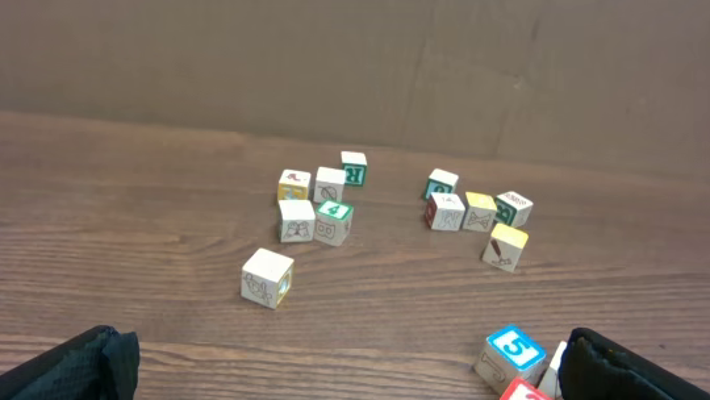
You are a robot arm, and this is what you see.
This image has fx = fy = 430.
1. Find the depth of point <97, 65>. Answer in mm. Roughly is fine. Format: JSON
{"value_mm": 557}
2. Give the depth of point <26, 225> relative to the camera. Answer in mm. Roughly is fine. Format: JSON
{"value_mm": 360}
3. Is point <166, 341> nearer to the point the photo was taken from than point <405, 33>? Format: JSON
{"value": true}
